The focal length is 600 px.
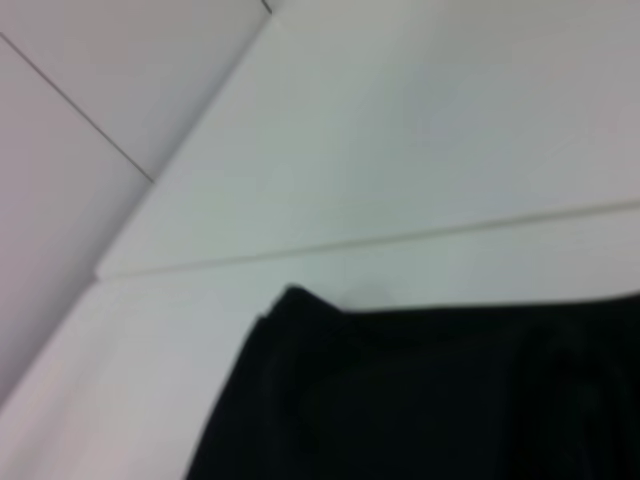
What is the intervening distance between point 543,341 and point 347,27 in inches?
23.51

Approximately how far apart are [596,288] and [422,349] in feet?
0.332

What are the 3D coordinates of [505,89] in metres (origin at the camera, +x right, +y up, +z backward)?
(0.143, 0.122, -0.487)

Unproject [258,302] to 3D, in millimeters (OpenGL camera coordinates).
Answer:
(-56, -50, -501)

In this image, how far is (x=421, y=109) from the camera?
545 mm

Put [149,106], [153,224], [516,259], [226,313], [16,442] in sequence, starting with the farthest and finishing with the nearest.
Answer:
[149,106] → [153,224] → [16,442] → [226,313] → [516,259]

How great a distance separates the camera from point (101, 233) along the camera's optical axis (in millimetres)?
830

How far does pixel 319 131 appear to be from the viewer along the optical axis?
2.116 feet

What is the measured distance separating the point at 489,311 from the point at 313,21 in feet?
2.177

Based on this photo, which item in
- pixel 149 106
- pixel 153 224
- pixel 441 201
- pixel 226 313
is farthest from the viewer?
pixel 149 106

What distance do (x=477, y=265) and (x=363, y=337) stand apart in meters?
0.087

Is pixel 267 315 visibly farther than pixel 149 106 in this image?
No

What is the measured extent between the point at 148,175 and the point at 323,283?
0.506 m

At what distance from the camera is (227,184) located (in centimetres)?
70.2

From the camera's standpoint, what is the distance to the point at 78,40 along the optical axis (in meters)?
0.809

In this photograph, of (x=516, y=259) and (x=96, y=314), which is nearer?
(x=516, y=259)

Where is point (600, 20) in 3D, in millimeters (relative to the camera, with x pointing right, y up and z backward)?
(211, 171, -471)

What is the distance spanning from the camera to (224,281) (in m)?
0.558

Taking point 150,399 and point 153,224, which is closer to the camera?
point 150,399

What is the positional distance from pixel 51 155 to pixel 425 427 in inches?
25.65

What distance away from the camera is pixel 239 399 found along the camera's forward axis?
0.423 meters

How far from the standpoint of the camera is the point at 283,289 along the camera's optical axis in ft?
1.611

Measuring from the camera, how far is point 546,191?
386 mm
